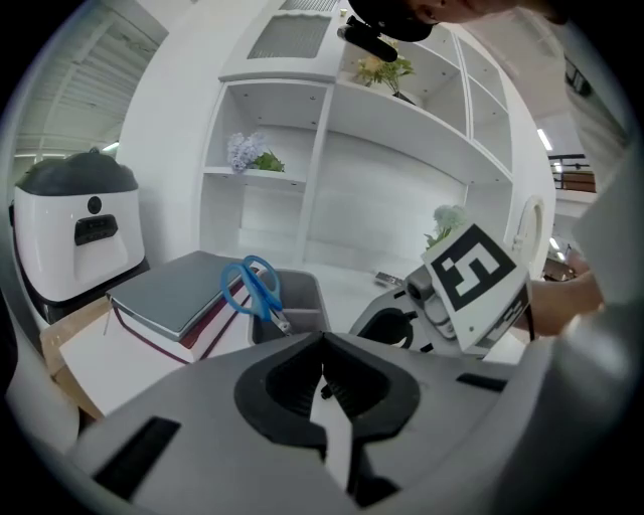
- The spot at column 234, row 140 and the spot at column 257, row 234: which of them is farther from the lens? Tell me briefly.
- That would be the spot at column 257, row 234.
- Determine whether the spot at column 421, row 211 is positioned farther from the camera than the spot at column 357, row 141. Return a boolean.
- true
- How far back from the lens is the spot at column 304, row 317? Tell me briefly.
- Roughly 7.3 in.
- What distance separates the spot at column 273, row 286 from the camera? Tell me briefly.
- 8.8 in.
